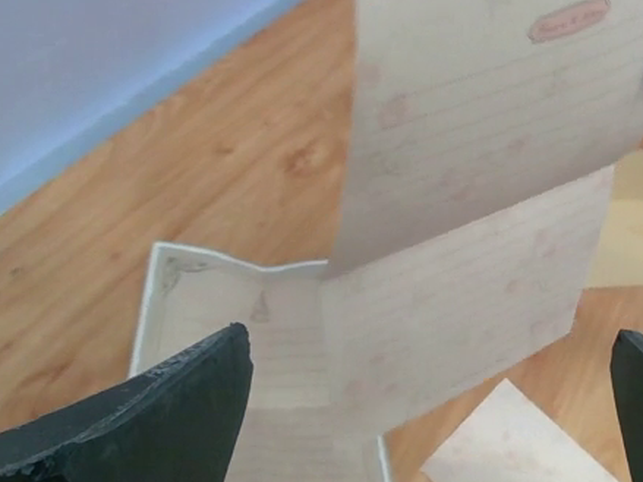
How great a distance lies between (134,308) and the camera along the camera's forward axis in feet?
1.77

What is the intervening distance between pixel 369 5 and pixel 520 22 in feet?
0.14

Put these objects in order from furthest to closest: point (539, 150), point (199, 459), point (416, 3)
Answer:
point (539, 150) → point (416, 3) → point (199, 459)

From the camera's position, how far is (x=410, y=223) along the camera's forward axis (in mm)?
199

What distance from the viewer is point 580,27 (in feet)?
0.55

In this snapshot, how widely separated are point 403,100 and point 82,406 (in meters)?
0.10

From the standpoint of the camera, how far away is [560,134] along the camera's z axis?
19.8cm

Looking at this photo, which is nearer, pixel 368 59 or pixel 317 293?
pixel 368 59

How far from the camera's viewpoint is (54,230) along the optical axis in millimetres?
576

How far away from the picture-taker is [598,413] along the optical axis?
513mm

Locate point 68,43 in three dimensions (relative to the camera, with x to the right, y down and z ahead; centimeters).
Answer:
(-21.1, -16.8, 59.0)

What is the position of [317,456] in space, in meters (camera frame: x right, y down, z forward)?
(-0.002, 0.155, 0.458)

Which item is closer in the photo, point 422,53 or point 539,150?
point 422,53

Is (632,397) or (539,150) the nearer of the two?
(632,397)

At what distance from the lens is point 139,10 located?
638 millimetres

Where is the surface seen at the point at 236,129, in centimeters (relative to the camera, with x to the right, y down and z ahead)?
(-8.2, -11.1, 66.6)

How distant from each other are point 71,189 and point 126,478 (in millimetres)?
548

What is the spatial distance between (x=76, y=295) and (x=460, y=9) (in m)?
0.47

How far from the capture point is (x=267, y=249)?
584 mm

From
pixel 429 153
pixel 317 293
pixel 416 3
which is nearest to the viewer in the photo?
pixel 416 3

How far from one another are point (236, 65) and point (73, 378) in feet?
1.24

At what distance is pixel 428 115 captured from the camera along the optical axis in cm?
16.4

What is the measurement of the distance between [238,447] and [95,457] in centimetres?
39.0
